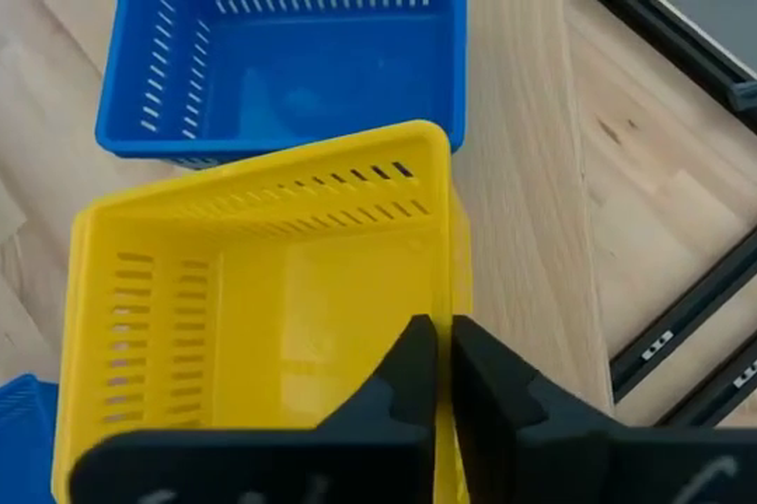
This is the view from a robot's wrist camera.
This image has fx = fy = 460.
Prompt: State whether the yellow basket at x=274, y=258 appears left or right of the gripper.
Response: left

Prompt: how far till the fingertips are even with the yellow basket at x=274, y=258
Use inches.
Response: 3.1

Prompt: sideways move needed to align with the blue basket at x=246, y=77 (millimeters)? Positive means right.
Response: -96

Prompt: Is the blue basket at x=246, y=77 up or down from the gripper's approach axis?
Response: up

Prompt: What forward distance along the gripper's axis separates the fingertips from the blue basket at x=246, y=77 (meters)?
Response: 0.168

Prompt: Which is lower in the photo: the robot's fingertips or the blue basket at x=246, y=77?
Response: the robot's fingertips

